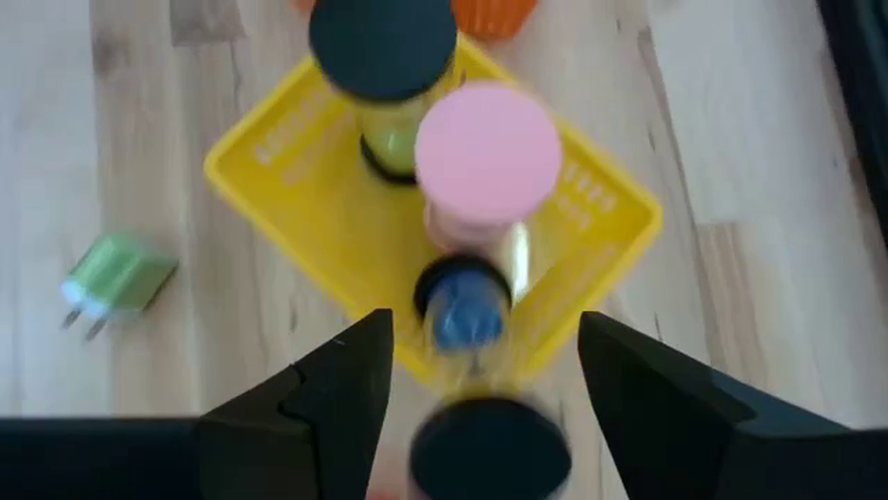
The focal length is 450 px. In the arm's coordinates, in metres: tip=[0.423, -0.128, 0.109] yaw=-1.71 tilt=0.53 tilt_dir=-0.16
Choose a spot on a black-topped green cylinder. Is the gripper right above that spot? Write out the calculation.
Black-topped green cylinder: pixel (383, 40)
Where the gripper would land: (463, 331)
Gap right in the image ≈ -0.030 m
Gap up in the image ≈ 0.089 m
Image right, in the arm's axes = (cos(yaw), sin(yaw)) = (cos(-1.71), sin(-1.71)) = (-0.139, -0.990)
Image up, in the arm's axes = (-sin(yaw), cos(yaw)) = (0.990, -0.139)
Move = gap right × image right + gap up × image up = -0.030 × (-0.139, -0.990) + 0.089 × (0.990, -0.139) = (0.092, 0.017) m
Goal = tip + move = (0.423, -0.128) + (0.092, 0.017) = (0.515, -0.111) m
Distance to move = √(0.092² + 0.017²) = 0.094 m
Lined up (within 0.02 m)? 0.094 ≥ 0.02, so no
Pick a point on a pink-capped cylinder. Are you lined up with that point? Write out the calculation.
Pink-capped cylinder: pixel (489, 143)
Where the gripper would land: (463, 331)
Gap right in the image ≈ 0.002 m
Gap up in the image ≈ 0.055 m
Image right, in the arm's axes = (cos(yaw), sin(yaw)) = (cos(-1.71), sin(-1.71)) = (-0.139, -0.990)
Image up, in the arm's axes = (-sin(yaw), cos(yaw)) = (0.990, -0.139)
Move = gap right × image right + gap up × image up = 0.002 × (-0.139, -0.990) + 0.055 × (0.990, -0.139) = (0.054, -0.010) m
Goal = tip + move = (0.423, -0.128) + (0.054, -0.010) = (0.477, -0.138) m
Distance to move = √(0.054² + (-0.010)²) = 0.055 m
Lined up (within 0.02 m)? 0.055 ≥ 0.02, so no
